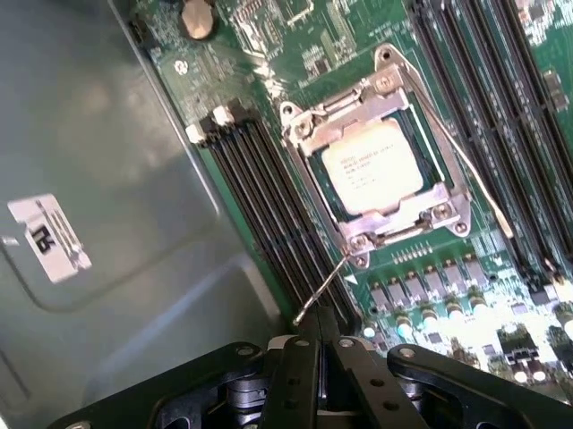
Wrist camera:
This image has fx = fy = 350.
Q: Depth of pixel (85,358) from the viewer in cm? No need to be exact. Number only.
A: 12
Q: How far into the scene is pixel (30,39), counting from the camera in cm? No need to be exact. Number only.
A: 14
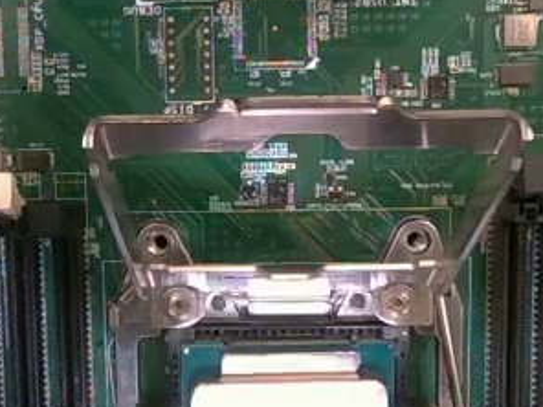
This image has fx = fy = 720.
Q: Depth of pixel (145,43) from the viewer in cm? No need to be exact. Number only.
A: 15
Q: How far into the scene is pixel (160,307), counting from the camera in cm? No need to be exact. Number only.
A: 15
